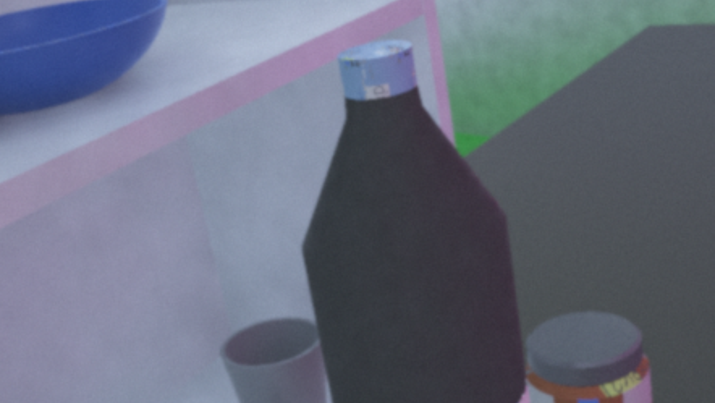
As far as I can tell, the bottle seen at [419, 352] is 426 millimeters from the camera.
The distance from the camera to point [592, 390] is 571 millimeters.
From the lens, point [468, 185] is about 433 millimeters away.
The camera is separated from point [413, 335] by 423 millimeters.
The straight-line distance between the bottle seen at [419, 352] and point [358, 169] is 77 millimeters.
